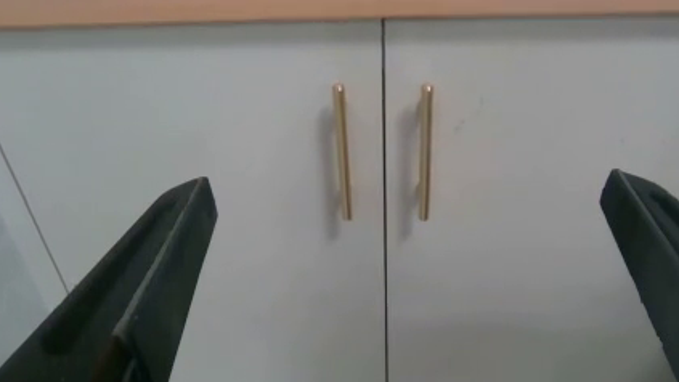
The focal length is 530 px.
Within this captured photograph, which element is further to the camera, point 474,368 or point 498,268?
point 474,368

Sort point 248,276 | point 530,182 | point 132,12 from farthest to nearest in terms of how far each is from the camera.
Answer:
1. point 248,276
2. point 530,182
3. point 132,12

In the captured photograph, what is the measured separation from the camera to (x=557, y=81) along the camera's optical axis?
0.50 m

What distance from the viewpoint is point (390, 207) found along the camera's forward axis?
59.5 cm

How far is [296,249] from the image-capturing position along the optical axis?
2.090 feet

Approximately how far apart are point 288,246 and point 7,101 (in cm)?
32.9

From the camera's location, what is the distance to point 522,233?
0.60m

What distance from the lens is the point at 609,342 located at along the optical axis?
0.69 meters

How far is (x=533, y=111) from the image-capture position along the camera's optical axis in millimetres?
519

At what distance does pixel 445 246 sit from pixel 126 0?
422 millimetres

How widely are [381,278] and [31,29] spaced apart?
1.489 feet

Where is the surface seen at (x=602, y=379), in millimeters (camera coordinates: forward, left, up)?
(739, -395, -282)

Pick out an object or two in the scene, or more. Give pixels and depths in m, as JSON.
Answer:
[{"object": "double cabinet doors", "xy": [382, 225], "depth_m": 0.610}]

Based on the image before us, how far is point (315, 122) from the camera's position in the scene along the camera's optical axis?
0.54 m

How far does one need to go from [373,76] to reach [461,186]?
16.0cm

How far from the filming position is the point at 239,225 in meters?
0.62

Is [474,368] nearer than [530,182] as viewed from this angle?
No

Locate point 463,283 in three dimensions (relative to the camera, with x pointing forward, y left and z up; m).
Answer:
(0.650, -0.159, -0.117)
